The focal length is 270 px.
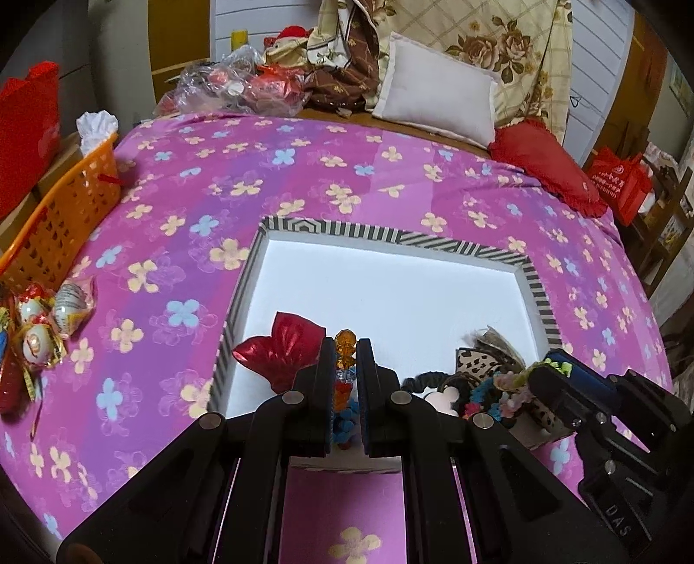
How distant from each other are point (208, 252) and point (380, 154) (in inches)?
13.96

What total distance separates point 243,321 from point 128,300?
0.151m

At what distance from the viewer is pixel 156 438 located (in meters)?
0.158

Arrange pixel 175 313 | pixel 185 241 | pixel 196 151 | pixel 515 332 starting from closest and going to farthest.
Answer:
pixel 175 313 < pixel 515 332 < pixel 185 241 < pixel 196 151

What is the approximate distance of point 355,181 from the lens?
392mm

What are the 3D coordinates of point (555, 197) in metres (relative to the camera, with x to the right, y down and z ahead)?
(0.570, -0.232, 0.521)

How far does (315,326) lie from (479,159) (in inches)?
21.86

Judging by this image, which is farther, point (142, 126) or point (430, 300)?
point (142, 126)

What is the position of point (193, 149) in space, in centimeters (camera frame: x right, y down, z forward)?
(-29.6, -26.7, 42.2)

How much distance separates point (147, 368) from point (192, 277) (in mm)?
110

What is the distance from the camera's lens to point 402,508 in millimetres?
153

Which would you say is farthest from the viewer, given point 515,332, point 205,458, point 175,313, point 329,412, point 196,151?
point 196,151

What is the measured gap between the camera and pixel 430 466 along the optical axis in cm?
5.1

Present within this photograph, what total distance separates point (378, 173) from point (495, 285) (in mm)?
256

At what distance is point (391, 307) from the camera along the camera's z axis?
10.30 inches

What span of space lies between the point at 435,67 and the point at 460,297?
82.1 centimetres

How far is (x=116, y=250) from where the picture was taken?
26.2cm

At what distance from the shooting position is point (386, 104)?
671 millimetres

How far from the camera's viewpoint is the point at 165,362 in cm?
20.1

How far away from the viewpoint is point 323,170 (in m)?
0.403

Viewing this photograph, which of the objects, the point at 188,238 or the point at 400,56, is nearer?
the point at 188,238

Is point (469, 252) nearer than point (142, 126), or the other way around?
point (469, 252)

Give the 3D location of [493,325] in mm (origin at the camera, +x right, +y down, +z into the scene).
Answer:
(167, 46, 263)
